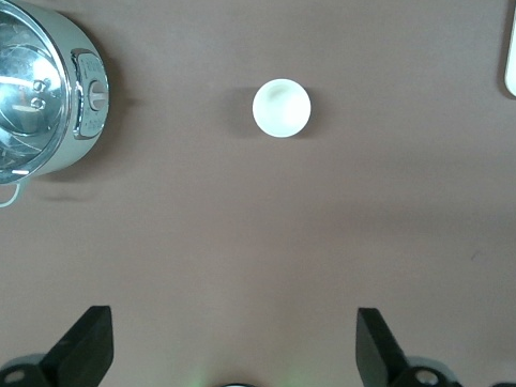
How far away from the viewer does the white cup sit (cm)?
It's about 57 cm away.
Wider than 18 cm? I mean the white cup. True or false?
false
